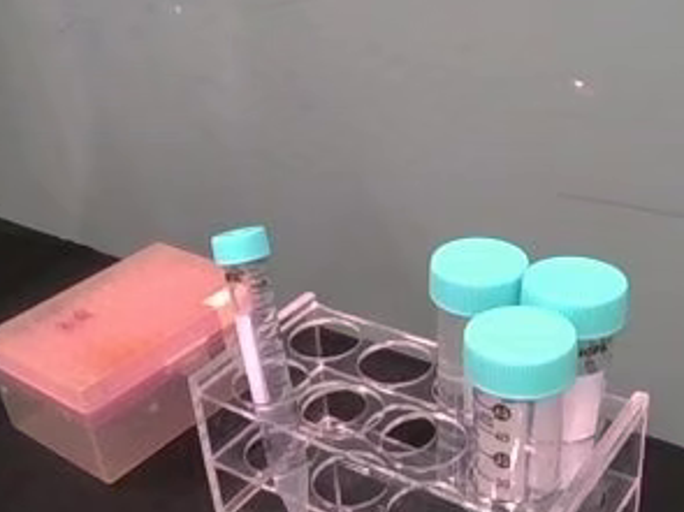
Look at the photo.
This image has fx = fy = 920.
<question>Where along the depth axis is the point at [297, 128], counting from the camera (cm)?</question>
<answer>86.1 cm or so.</answer>
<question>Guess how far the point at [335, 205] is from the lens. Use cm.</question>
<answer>Looks like 87.7 cm.</answer>
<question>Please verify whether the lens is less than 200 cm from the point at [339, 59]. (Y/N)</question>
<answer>Y.</answer>
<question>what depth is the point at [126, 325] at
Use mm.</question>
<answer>The point at [126, 325] sits about 435 mm away.</answer>
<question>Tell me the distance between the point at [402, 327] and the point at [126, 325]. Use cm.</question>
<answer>About 49.0 cm, straight-line.</answer>
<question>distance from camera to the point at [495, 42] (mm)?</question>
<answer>The point at [495, 42] sits about 698 mm away.</answer>
